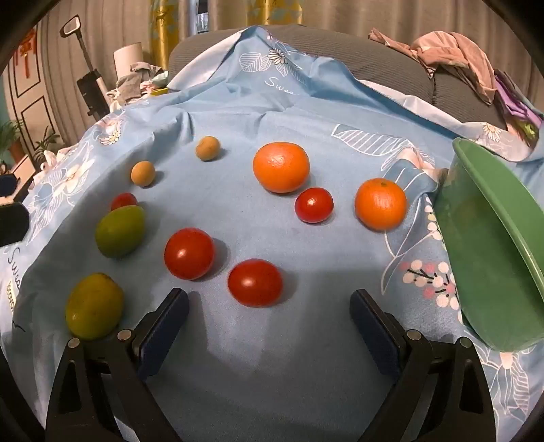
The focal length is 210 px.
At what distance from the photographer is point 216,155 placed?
0.646 feet

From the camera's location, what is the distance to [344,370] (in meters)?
0.086

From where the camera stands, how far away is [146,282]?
0.117 metres

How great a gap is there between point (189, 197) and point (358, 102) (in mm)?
441

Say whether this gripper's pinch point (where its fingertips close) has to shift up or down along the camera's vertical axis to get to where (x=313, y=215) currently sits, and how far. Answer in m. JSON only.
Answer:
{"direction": "up", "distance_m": 0.048}

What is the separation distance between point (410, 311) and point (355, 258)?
0.175ft

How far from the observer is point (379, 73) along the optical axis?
0.334 meters

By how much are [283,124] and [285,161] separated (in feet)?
0.328

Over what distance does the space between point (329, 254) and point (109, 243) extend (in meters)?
0.151

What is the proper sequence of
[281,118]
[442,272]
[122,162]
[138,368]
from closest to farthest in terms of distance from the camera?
[138,368]
[442,272]
[122,162]
[281,118]

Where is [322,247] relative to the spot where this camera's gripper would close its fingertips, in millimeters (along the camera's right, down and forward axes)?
(34, -27, 9)

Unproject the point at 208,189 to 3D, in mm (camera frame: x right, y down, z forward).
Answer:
(-56, -39, 178)

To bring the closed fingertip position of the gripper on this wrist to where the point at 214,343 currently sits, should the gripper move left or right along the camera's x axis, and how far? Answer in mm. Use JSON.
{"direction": "left", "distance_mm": 31}

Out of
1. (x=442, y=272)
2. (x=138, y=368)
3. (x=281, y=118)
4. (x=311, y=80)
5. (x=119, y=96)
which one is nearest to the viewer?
(x=138, y=368)

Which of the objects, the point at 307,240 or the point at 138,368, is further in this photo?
the point at 307,240

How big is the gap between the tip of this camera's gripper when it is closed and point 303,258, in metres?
0.029

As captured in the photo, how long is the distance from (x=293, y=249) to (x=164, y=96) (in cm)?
53.6

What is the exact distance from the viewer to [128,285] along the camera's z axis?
114mm

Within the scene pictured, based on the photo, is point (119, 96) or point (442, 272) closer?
point (442, 272)

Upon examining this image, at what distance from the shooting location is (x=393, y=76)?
0.327m

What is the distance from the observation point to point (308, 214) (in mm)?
143

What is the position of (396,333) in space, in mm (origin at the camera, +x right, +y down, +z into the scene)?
(51, 41, 67)

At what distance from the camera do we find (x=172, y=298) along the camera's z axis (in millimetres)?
94

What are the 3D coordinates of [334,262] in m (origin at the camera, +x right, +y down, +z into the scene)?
(0.041, 0.019, 0.130)

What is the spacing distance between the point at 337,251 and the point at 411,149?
0.523 ft

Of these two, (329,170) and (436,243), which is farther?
(329,170)

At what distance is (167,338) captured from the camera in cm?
7.8
